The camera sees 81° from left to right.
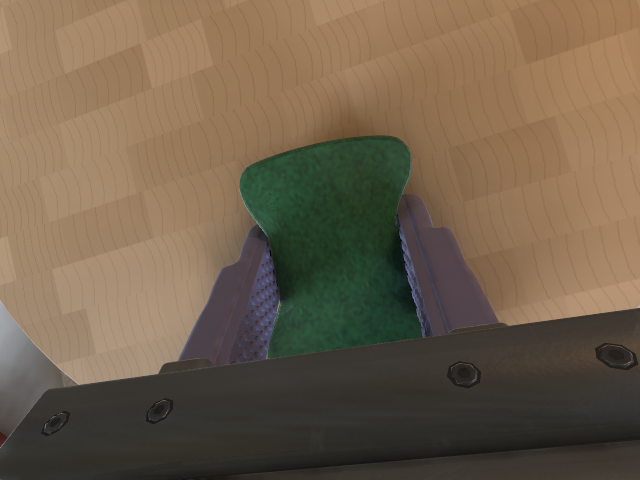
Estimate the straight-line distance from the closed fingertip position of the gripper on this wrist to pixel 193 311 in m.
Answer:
0.08

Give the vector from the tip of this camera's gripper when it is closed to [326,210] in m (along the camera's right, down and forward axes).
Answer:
(-0.005, -0.006, -0.024)

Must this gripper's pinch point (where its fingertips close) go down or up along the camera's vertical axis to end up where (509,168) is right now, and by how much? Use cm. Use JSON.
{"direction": "up", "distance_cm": 2.5}

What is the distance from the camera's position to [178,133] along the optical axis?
175 millimetres

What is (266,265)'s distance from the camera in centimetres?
13.0

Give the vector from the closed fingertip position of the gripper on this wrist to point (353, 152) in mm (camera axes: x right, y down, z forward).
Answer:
(4, -26, -25)

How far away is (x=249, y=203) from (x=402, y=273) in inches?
2.36

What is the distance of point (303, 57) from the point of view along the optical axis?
16.5cm

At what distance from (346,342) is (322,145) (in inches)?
2.68

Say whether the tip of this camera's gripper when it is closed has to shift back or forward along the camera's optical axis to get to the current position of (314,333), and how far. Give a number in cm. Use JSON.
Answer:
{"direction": "back", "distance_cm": 2.2}

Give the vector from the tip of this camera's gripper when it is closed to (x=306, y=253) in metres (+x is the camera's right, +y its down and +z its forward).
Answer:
(-0.012, 0.009, -0.022)

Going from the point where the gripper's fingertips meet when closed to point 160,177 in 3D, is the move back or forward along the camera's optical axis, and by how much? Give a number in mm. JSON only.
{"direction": "forward", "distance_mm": 23}

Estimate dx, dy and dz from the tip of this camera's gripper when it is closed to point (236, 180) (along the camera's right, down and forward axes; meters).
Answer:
(-0.045, -0.023, 0.017)

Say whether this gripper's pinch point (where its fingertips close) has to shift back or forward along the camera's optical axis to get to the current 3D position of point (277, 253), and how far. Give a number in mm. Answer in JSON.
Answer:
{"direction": "back", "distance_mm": 18}

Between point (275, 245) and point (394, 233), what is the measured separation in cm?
4.2

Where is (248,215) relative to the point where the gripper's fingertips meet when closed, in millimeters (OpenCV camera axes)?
(-39, -7, 15)

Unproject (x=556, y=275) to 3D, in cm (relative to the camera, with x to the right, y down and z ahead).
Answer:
(9.2, 1.4, 14.6)

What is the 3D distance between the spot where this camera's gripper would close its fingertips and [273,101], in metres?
0.07

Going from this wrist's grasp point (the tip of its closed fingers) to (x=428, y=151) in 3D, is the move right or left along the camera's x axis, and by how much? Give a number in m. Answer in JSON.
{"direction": "right", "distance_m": 0.038}

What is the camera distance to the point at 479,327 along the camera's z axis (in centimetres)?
7.7
